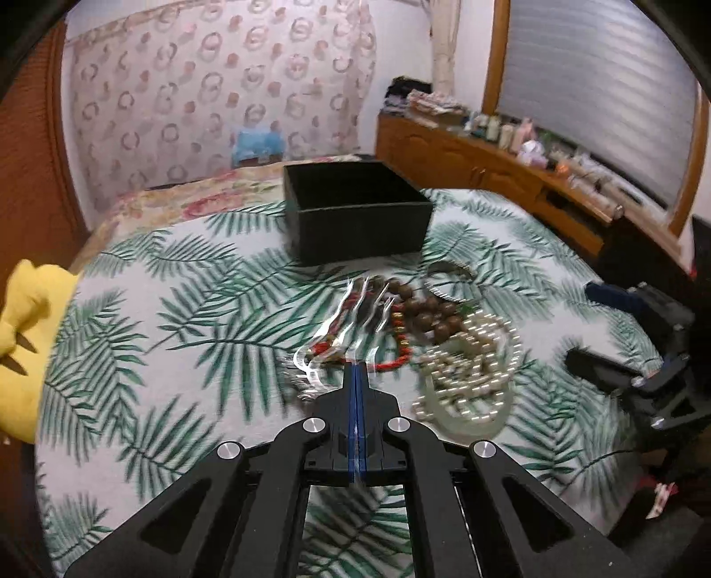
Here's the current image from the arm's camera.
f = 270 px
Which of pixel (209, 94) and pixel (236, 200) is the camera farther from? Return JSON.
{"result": "pixel (209, 94)"}

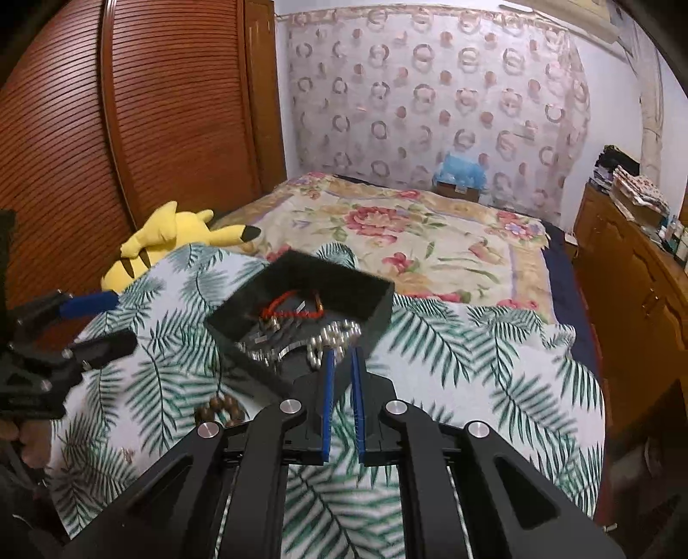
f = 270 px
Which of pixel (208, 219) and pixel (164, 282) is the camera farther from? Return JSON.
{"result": "pixel (208, 219)"}

